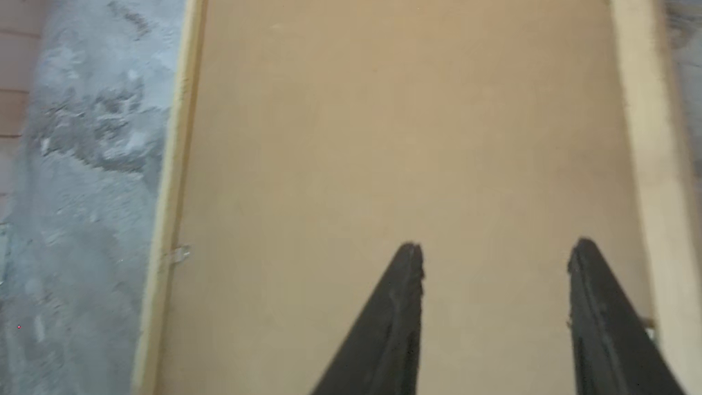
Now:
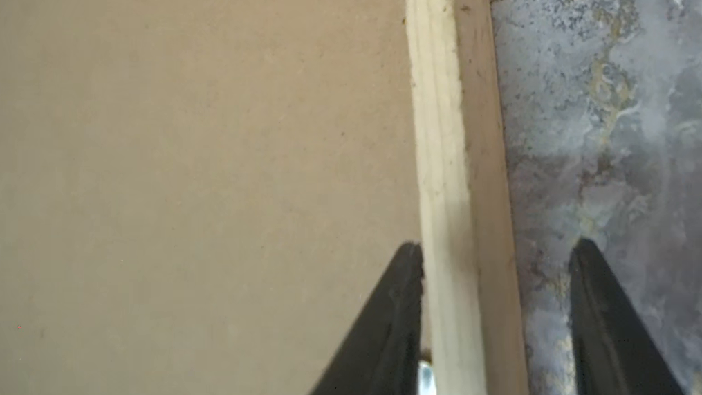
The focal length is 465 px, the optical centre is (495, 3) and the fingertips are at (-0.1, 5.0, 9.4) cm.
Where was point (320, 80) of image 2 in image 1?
[533, 109]
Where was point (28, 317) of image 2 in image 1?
[254, 314]
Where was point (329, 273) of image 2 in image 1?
[545, 262]
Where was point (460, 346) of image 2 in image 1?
[684, 316]
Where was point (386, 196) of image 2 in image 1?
[599, 197]
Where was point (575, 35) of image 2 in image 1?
out of view
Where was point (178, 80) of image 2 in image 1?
[405, 113]
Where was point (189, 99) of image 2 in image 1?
[415, 128]
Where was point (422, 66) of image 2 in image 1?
[635, 91]
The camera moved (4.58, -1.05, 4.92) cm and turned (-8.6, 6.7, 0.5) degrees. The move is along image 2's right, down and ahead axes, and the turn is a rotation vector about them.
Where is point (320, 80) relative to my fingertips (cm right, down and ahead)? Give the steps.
Same point in image 1: (533, 109)
Lens distortion: small
Without the rotation = (533, 109) rotated by (8.6, -6.7, -0.5) degrees = (479, 37)
Parallax in x = 479 - 320 = 159 px
Pixels from centre = 479 - 495 = -16 px
Depth = (focal length × move right - pixels from centre × move ahead) / parallax = (465 × 4.58 - (-16) × 4.92) / 159 = (2129.7 - (-78.72)) / 159 = 2208.42 / 159 = 13.9 cm
Right of the camera = (x - centre x) × depth / focal length = (320 - 495) × 13.9 / 465 = -5.2 cm
Down from the camera = (y - centre y) × depth / focal length = (80 - 3) × 13.9 / 465 = 2.3 cm
From the fingertips = (right, down, depth) - fingertips = (-5.2, 2.3, 13.9) - (-0.1, 5.0, 9.4) = (-5.1, -2.7, 4.5) cm
Would closing now pinch that exact spot? no
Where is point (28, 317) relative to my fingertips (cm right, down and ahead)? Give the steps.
Same point in image 1: (254, 314)
Lens distortion: small
Without the rotation = (254, 314) rotated by (8.6, -6.7, -0.5) degrees = (208, 240)
Parallax in x = 208 - 28 = 180 px
Pixels from centre = 208 - 495 = -287 px
Depth = (focal length × move right - pixels from centre × move ahead) / parallax = (465 × 4.58 - (-287) × 4.92) / 180 = (2129.7 - (-1412.04)) / 180 = 3541.74 / 180 = 19.7 cm
Right of the camera ≈ -19.9 cm
Down from the camera ≈ 12.5 cm
From the fingertips = (right, down, depth) - fingertips = (-19.9, 12.5, 19.7) - (-0.1, 5.0, 9.4) = (-19.8, 7.5, 10.3) cm
Would closing now pinch that exact spot? no
